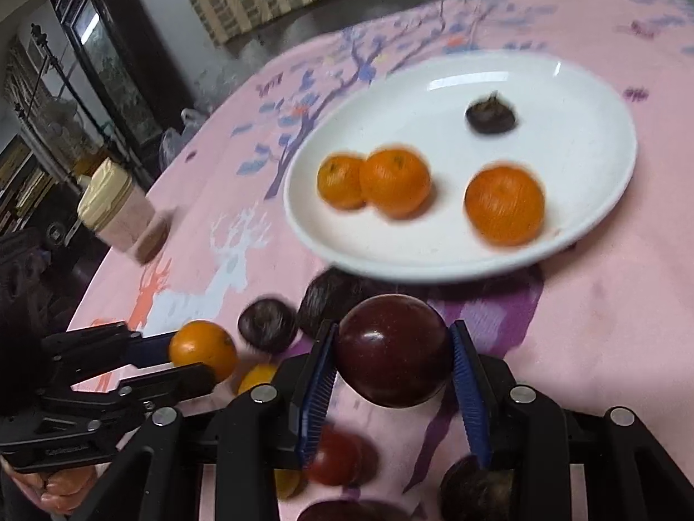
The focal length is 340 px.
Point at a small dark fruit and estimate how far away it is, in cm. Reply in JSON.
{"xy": [490, 117], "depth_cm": 23.2}
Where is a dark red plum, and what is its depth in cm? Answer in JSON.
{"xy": [393, 350], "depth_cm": 9.6}
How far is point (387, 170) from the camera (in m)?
0.200
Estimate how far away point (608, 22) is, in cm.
32.8
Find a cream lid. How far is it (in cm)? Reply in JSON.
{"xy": [114, 209], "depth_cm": 28.7}
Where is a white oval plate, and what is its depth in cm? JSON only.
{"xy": [587, 131], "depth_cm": 20.9}
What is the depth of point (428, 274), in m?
0.153
